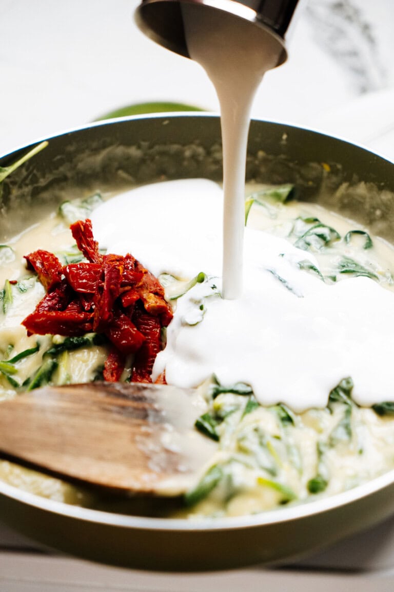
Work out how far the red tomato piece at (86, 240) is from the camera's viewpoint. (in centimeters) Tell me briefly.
The depth of the red tomato piece at (86, 240) is 45.7 cm.
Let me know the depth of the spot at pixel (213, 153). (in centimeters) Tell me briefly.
The spot at pixel (213, 153) lies at roughly 54.9 cm from the camera.
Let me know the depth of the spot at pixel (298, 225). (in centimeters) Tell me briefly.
The spot at pixel (298, 225) sits 51.7 cm from the camera.
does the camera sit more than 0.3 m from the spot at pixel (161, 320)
yes
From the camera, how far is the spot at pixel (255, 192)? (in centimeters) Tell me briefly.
In this image, the depth of the spot at pixel (255, 192) is roughly 55.0 cm.
